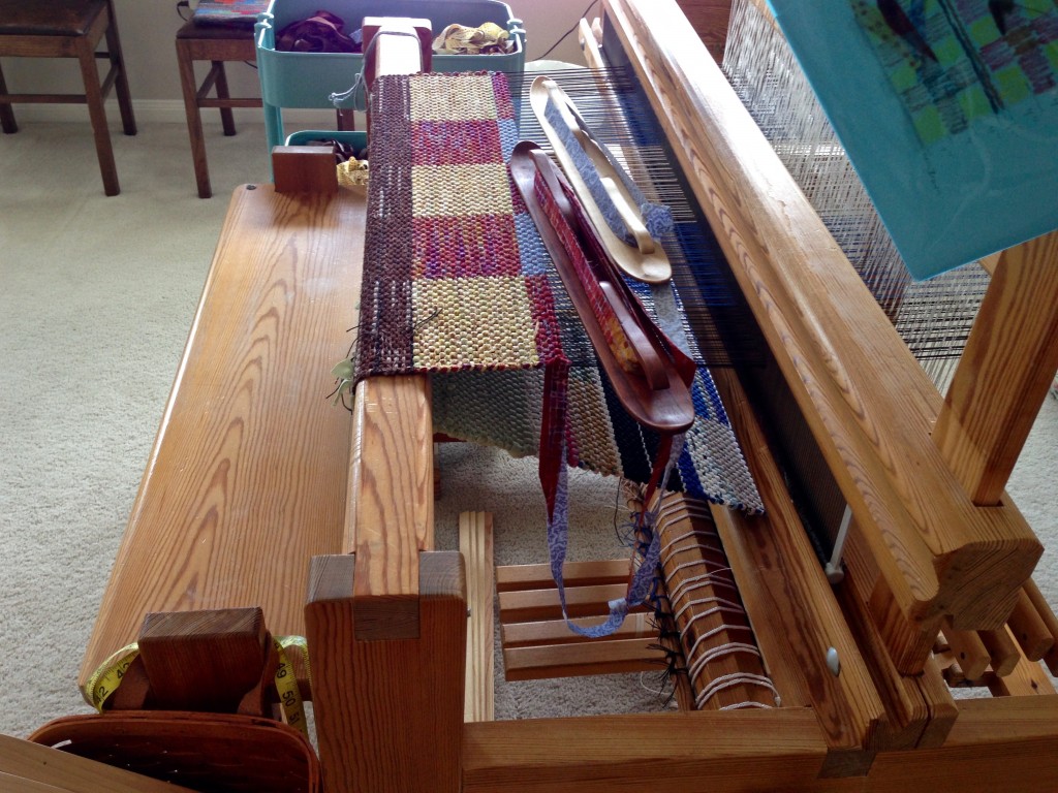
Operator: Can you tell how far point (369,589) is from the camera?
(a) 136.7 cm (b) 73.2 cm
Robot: (a)
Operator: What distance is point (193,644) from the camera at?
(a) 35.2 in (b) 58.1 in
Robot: (b)
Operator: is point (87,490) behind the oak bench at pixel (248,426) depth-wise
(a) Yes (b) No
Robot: (a)
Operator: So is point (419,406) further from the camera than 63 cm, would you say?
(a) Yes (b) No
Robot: (a)
